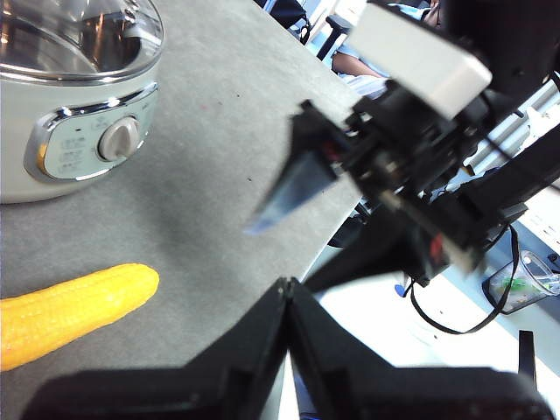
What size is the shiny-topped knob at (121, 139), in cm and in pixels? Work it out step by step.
Real size ~ 3.8 cm
Edge pixels: (103, 158), (137, 123)
Size in pixels = sqrt((137 - 103)**2 + (158 - 123)**2) = 49 px
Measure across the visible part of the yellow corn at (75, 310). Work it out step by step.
Real size ~ 3.9 cm
Edge pixels: (67, 281), (82, 335)
Size in pixels = sqrt((82 - 67)**2 + (335 - 281)**2) = 56 px
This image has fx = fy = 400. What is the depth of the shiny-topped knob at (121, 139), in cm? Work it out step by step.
Depth = focal length * real size / size in pixels = 400 * 3.8 / 49 = 31.0 cm
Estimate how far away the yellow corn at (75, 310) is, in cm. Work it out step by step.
Depth = focal length * real size / size in pixels = 400 * 3.9 / 56 = 27.9 cm
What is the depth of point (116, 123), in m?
0.300
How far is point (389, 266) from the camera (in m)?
0.258
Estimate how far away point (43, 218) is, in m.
0.329
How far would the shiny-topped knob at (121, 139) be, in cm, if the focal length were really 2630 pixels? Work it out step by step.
Depth = focal length * real size / size in pixels = 2630 * 3.8 / 49 = 204.0 cm
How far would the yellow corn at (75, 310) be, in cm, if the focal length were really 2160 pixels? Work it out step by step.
Depth = focal length * real size / size in pixels = 2160 * 3.9 / 56 = 150.4 cm
